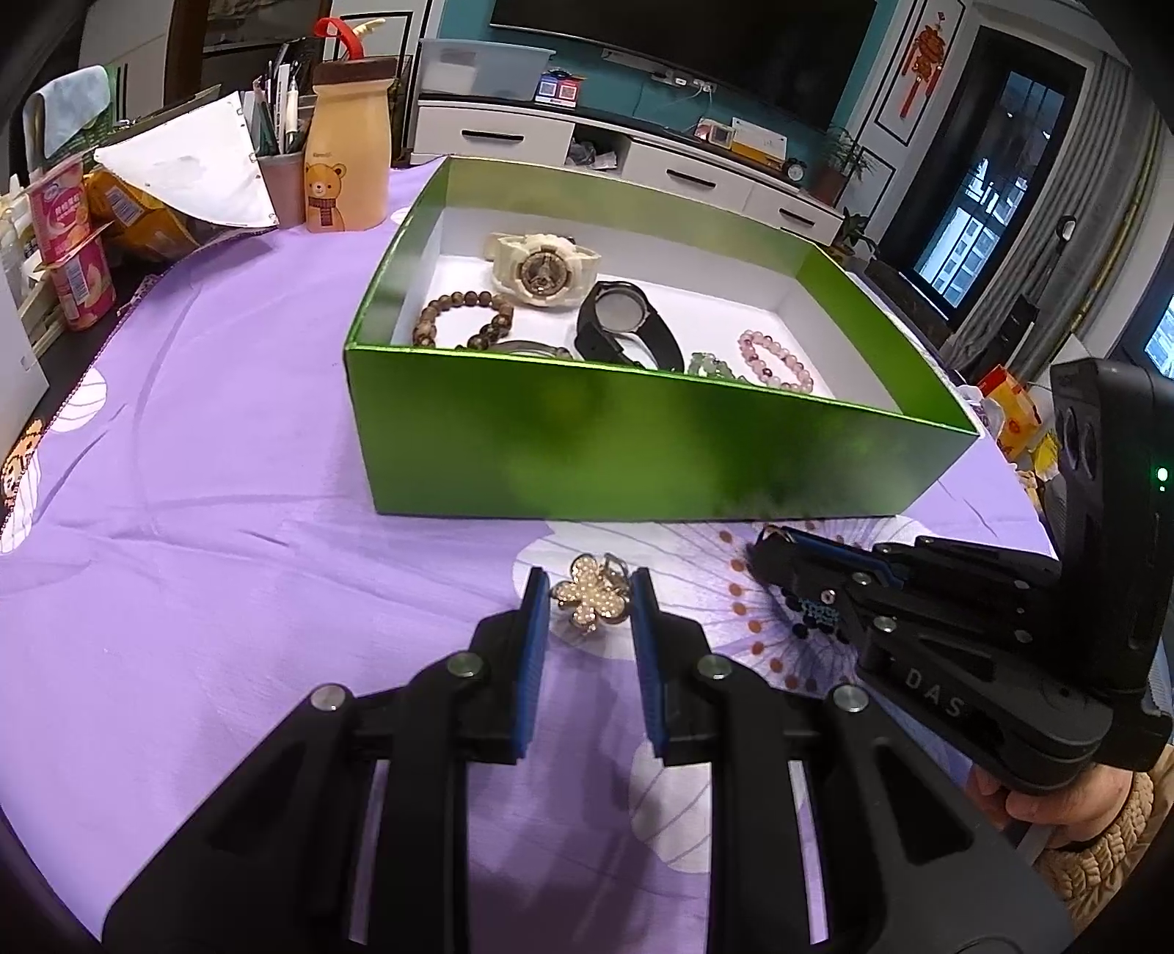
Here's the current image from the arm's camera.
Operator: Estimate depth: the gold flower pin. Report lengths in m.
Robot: The gold flower pin lies at roughly 0.121 m from the camera.
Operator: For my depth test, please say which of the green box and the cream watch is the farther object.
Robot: Of the green box and the cream watch, the one with the larger depth is the cream watch.
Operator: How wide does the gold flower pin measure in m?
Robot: Width-wise, the gold flower pin comes in at 0.019 m.
